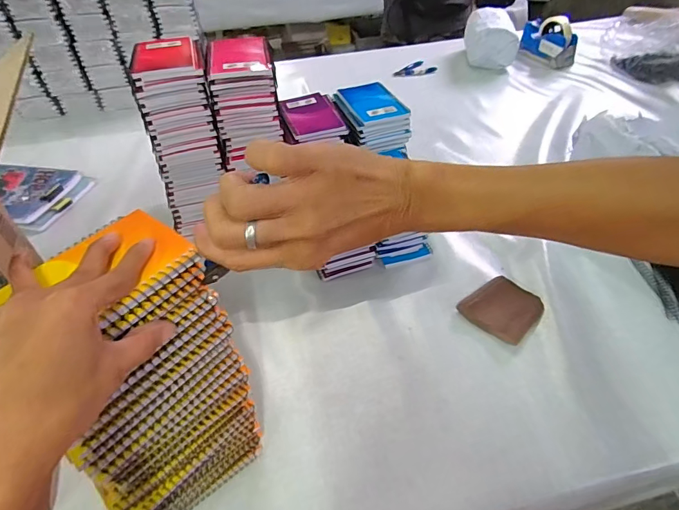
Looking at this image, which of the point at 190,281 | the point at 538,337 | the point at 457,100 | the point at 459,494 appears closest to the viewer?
the point at 190,281

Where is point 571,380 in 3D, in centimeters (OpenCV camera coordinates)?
(28.9, 15.6, 53.7)

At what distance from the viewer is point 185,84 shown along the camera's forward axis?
58.7cm

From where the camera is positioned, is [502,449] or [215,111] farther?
[215,111]

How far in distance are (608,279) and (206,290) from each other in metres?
0.61

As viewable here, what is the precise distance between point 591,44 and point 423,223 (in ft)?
4.39

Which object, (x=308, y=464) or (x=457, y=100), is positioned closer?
(x=308, y=464)

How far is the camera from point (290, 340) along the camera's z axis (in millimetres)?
588

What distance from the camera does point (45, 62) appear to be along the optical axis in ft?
3.35

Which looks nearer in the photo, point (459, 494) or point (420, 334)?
point (459, 494)

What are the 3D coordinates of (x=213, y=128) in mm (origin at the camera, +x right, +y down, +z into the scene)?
(-191, -193, 635)

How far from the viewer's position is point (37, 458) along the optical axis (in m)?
0.19

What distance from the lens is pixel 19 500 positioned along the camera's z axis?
0.19 meters

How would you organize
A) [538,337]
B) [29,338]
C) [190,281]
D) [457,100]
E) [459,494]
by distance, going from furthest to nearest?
[457,100] > [538,337] > [459,494] > [190,281] > [29,338]

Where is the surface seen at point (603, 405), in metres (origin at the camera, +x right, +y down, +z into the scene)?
(0.313, 0.177, 0.513)

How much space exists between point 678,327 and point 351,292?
453 millimetres

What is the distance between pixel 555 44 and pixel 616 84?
20.6cm

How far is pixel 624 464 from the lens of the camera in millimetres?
478

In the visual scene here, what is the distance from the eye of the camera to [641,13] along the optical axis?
4.072ft

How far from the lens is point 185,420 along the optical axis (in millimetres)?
366

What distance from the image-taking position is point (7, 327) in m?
0.22

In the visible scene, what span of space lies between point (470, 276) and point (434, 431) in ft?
0.84

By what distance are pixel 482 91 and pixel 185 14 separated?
0.80m
